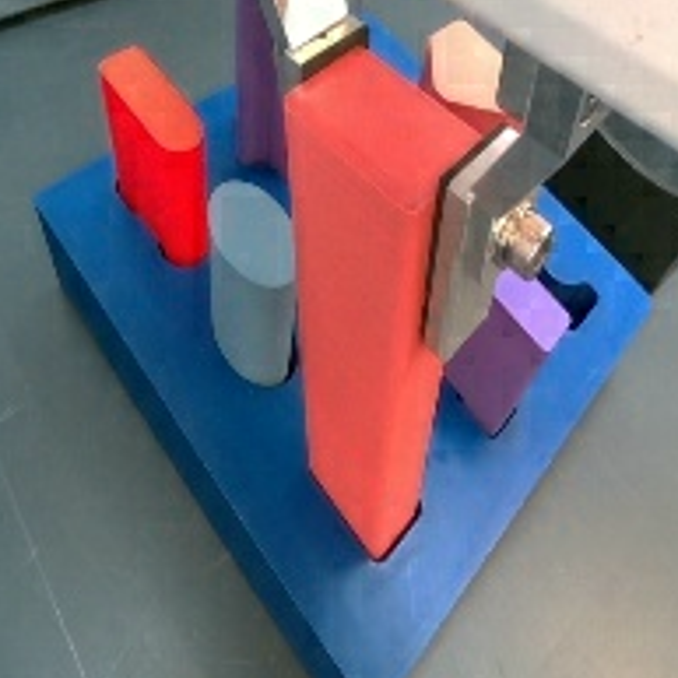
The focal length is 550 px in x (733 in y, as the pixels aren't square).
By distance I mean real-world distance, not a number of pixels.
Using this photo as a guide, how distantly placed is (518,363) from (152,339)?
0.153 metres

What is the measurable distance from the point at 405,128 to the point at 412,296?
0.027 m

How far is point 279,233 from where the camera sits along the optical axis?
20.9cm

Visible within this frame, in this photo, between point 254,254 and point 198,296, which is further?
point 198,296

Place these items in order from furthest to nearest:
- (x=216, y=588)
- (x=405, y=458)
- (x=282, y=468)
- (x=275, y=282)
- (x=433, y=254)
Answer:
(x=216, y=588) → (x=282, y=468) → (x=275, y=282) → (x=405, y=458) → (x=433, y=254)

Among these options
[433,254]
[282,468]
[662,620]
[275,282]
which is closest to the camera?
[433,254]

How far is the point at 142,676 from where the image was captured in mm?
225

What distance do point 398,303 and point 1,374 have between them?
0.236 meters

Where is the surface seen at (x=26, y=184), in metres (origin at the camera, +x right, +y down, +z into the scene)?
(-0.183, -0.068, 0.327)

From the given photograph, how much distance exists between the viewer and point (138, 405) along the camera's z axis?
10.56 inches

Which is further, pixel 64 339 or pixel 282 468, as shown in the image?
pixel 64 339

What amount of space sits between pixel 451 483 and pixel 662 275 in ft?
0.694

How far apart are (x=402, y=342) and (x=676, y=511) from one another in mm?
255

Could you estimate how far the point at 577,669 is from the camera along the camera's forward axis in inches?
9.98

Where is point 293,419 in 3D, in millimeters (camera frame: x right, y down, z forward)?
(-19, 26, 233)

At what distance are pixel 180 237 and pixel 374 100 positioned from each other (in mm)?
150

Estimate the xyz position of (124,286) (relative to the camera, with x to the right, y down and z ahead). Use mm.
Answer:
(-96, -18, 249)

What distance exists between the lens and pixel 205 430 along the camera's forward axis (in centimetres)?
22.4

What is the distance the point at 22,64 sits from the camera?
371 millimetres

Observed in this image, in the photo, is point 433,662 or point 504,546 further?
point 504,546

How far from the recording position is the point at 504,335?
21.5 centimetres

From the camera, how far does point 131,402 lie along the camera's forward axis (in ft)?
0.912

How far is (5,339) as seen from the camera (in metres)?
0.282
